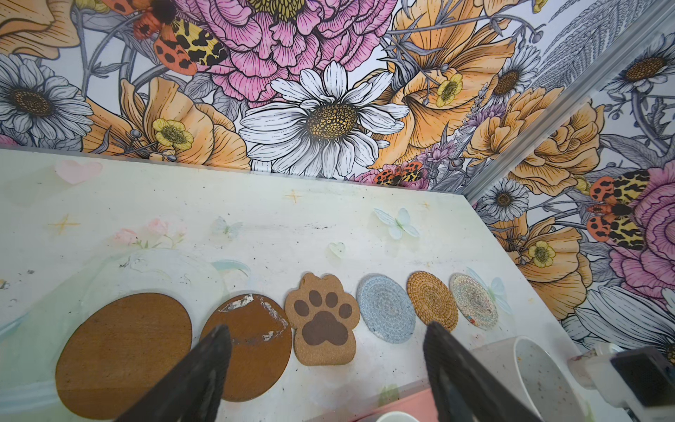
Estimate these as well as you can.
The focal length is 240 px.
Input: What's the paw's width? Reply in plain English.
Output: Measured across, the paw comes to 0.109 meters.
Input: The paw — depth? Reply in plain English.
Output: Along the camera's viewing axis, the paw is 0.344 meters out.
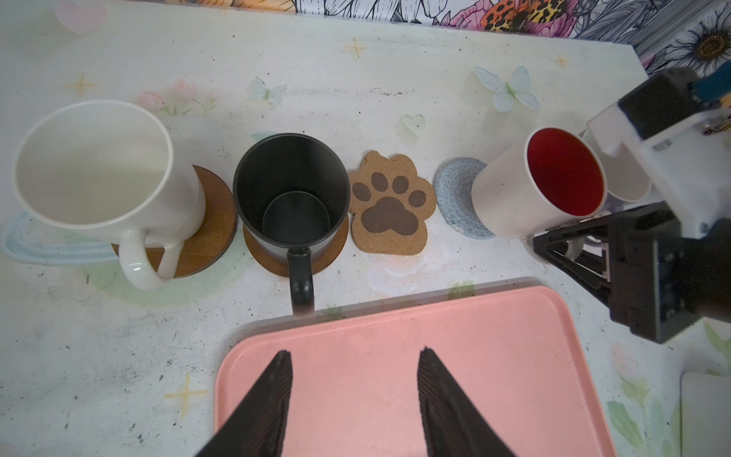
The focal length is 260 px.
Input: The white mug at pixel (94, 166) — depth? Reply in plain English.
Output: Along the camera's viewing axis, the white mug at pixel (94, 166) is 0.185 meters out.
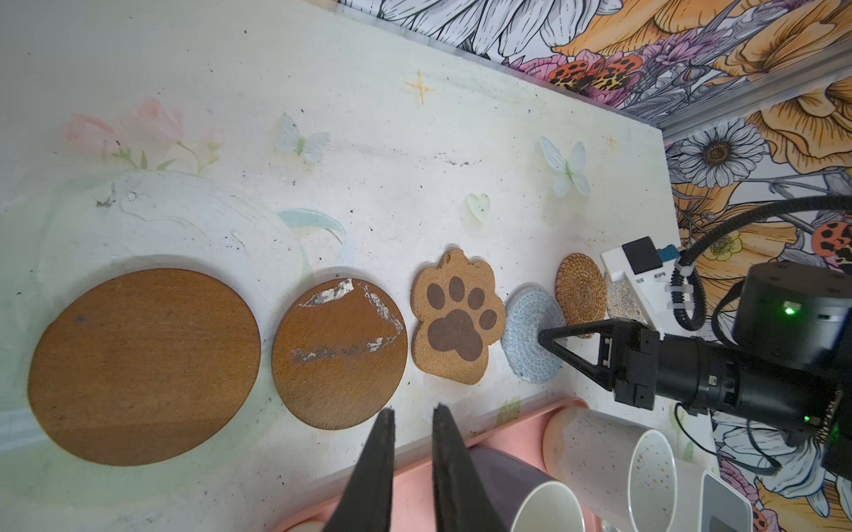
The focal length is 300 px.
Input: The scuffed brown disc at pixel (339, 354) — depth? Reply in plain English.
Output: Along the camera's viewing axis, the scuffed brown disc at pixel (339, 354) is 0.239 meters out.
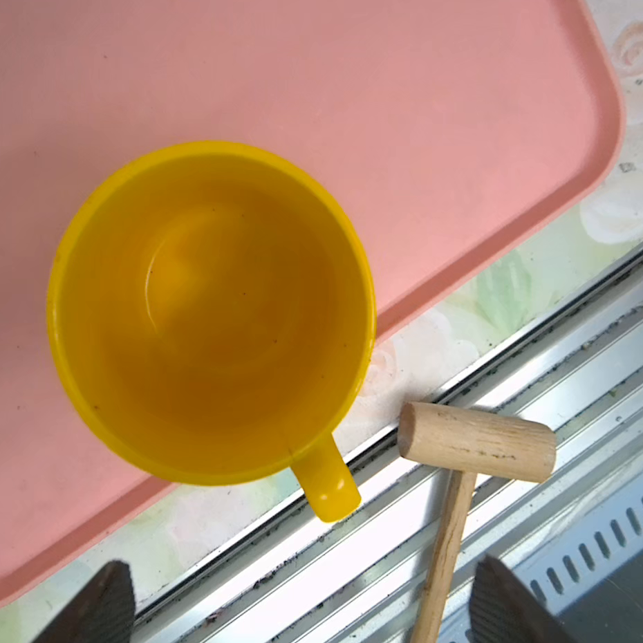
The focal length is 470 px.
Input: The yellow cup — depth? Reply in plain English.
Output: Along the camera's viewing axis, the yellow cup is 0.204 meters out.
